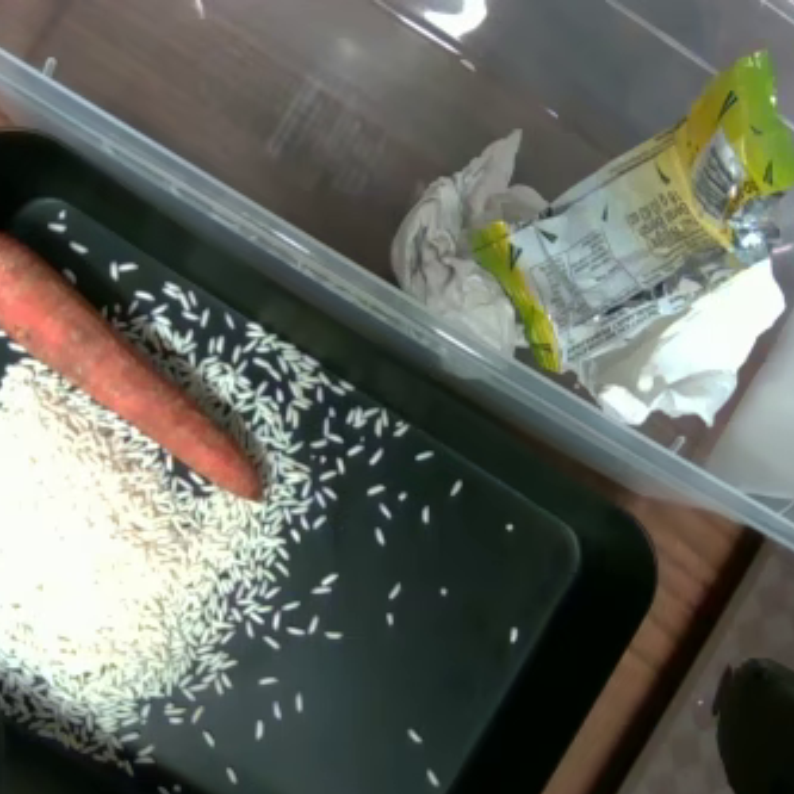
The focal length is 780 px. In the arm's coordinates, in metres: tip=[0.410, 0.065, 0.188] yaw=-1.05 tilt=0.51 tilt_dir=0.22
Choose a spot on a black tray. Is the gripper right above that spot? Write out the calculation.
Black tray: at (542, 594)
Spot straight below the gripper: (263, 537)
Gap right in the image ≈ 0.108 m
Gap up in the image ≈ -0.023 m
Image right, in the arm's axes = (cos(yaw), sin(yaw)) = (cos(-1.05), sin(-1.05)) = (0.498, -0.867)
Image up, in the arm's axes = (-sin(yaw), cos(yaw)) = (0.867, 0.498)
Move = gap right · image right + gap up · image up = 0.108 · (0.498, -0.867) + (-0.023) · (0.867, 0.498) = (0.034, -0.105) m
New position = tip + move = (0.410, 0.065) + (0.034, -0.105) = (0.444, -0.040) m
Length of the move = √(0.034² + (-0.105)²) = 0.110 m
Lined up (within 0.02 m)? 0.110 ≥ 0.02, so no
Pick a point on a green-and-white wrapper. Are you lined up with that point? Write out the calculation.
Green-and-white wrapper: at (633, 227)
Spot straight below the gripper: (263, 537)
Gap right in the image ≈ 0.119 m
Gap up in the image ≈ 0.108 m
Image right, in the arm's axes = (cos(yaw), sin(yaw)) = (cos(-1.05), sin(-1.05)) = (0.498, -0.867)
Image up, in the arm's axes = (-sin(yaw), cos(yaw)) = (0.867, 0.498)
Move = gap right · image right + gap up · image up = 0.119 · (0.498, -0.867) + 0.108 · (0.867, 0.498) = (0.153, -0.049) m
New position = tip + move = (0.410, 0.065) + (0.153, -0.049) = (0.563, 0.016) m
Length of the move = √(0.153² + (-0.049)²) = 0.161 m
Lined up (within 0.02 m)? 0.161 ≥ 0.02, so no
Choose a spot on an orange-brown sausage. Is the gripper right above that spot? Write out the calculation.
Orange-brown sausage: at (101, 358)
Spot straight below the gripper: (263, 537)
Gap right in the image ≈ -0.056 m
Gap up in the image ≈ 0.062 m
Image right, in the arm's axes = (cos(yaw), sin(yaw)) = (cos(-1.05), sin(-1.05)) = (0.498, -0.867)
Image up, in the arm's axes = (-sin(yaw), cos(yaw)) = (0.867, 0.498)
Move = gap right · image right + gap up · image up = -0.056 · (0.498, -0.867) + 0.062 · (0.867, 0.498) = (0.026, 0.079) m
New position = tip + move = (0.410, 0.065) + (0.026, 0.079) = (0.436, 0.144) m
Length of the move = √(0.026² + 0.079²) = 0.083 m
Lined up (within 0.02 m)? 0.083 ≥ 0.02, so no
